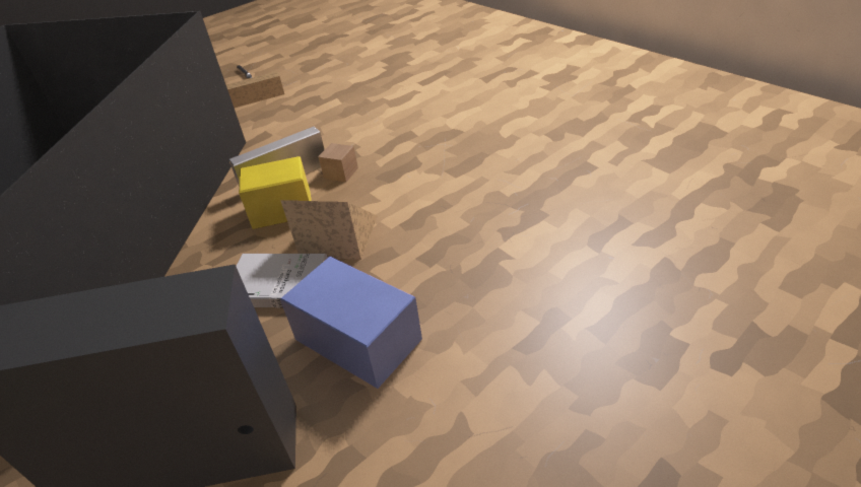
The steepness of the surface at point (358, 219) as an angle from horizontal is 90°.
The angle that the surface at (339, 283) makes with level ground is 0°.
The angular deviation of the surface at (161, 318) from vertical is 90°.
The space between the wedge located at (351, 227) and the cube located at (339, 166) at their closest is 4.9 cm.
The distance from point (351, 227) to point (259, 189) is 9.7 cm.
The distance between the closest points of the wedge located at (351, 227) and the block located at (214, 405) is 13.6 cm.
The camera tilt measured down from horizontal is 41°.
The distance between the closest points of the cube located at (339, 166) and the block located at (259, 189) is 2.5 cm.
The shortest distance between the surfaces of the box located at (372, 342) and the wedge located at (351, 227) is 4.3 cm.
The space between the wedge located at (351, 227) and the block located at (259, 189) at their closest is 0.4 cm.
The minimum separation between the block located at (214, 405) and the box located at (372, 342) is 3.7 cm.
